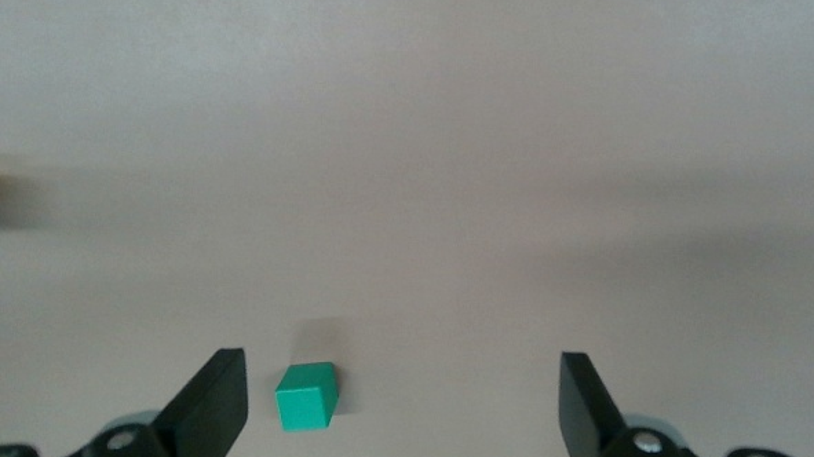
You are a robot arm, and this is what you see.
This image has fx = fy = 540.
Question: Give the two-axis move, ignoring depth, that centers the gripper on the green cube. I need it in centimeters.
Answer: 12.5 cm left / 20.8 cm down

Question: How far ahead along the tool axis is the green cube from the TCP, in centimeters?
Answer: 35.5 cm

